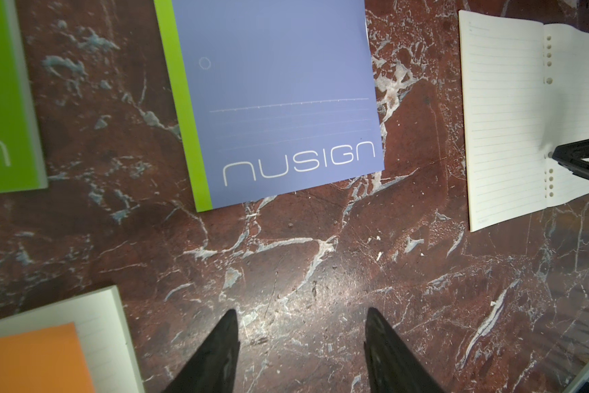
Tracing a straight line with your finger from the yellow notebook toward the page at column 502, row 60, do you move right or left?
right
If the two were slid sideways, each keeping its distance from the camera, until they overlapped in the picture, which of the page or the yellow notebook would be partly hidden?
the page
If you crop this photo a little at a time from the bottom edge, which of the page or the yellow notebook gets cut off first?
the yellow notebook
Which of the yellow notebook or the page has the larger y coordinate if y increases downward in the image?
the yellow notebook
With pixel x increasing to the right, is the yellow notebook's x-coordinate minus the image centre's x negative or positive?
negative
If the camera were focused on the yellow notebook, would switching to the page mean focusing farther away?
yes
